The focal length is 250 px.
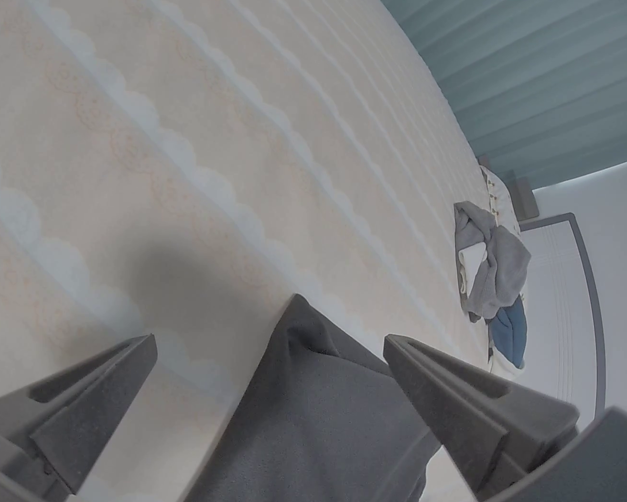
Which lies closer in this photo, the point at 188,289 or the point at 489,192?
the point at 188,289

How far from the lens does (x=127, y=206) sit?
9.0 centimetres

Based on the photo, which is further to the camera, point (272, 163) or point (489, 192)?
point (489, 192)

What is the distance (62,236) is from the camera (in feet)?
0.23

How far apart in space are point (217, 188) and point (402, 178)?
0.25 m

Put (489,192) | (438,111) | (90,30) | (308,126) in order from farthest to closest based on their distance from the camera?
(489,192), (438,111), (308,126), (90,30)

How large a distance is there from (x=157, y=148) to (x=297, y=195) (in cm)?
9.5

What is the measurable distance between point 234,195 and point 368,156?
0.561ft

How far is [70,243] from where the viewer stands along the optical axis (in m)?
0.07

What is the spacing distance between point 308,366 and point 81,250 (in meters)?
0.13

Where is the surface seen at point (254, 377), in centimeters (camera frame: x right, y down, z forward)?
(-3.0, 7.0, 12.8)

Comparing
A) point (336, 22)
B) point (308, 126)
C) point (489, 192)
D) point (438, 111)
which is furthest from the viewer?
point (489, 192)

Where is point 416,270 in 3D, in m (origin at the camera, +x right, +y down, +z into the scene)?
(0.120, 0.024, 0.289)

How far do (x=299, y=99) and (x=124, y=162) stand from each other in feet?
0.49

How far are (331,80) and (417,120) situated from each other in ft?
0.94

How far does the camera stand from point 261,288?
5.42 inches

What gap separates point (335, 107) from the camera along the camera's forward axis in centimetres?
22.2

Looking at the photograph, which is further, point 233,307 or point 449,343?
point 449,343

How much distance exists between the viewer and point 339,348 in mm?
165

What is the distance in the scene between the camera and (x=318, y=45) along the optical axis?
228 mm

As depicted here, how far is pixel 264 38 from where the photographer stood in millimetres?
168

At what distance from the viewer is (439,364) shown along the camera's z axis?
0.249 feet

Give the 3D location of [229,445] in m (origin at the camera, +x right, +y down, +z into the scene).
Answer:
(-0.039, 0.105, 0.109)
